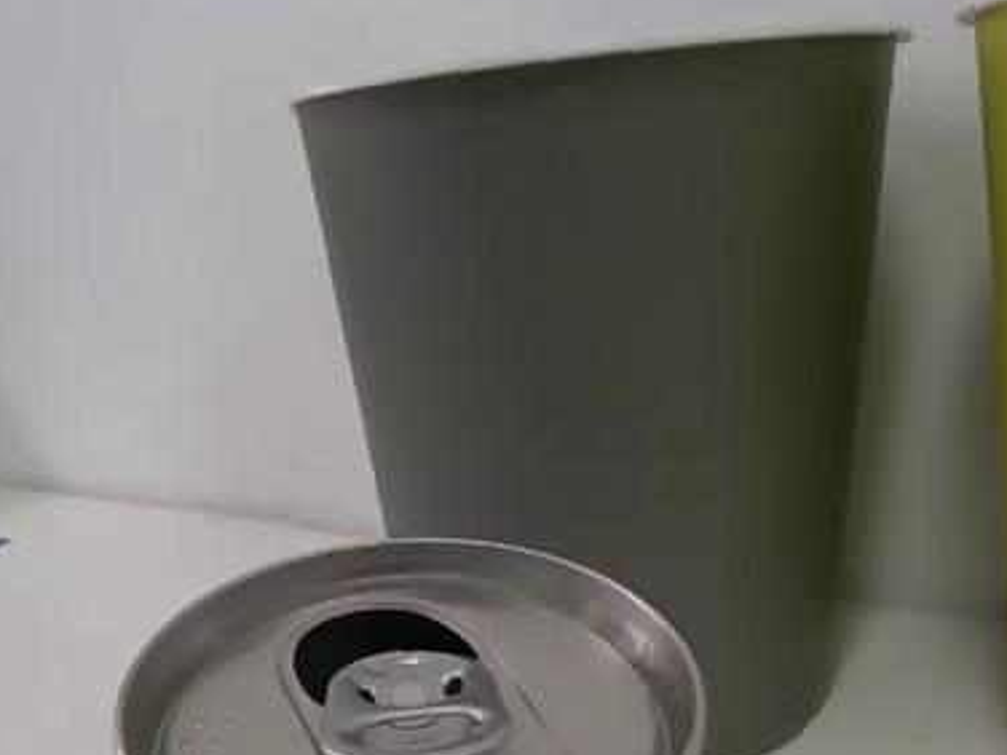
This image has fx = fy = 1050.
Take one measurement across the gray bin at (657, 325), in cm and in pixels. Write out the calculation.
True size ≈ 16.1 cm
Edges: (367, 437), (854, 390)
Apparent size = √((854 - 367)² + (437 - 390)²) = 489 px
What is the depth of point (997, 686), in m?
0.38
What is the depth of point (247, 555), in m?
0.59
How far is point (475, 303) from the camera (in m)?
0.30
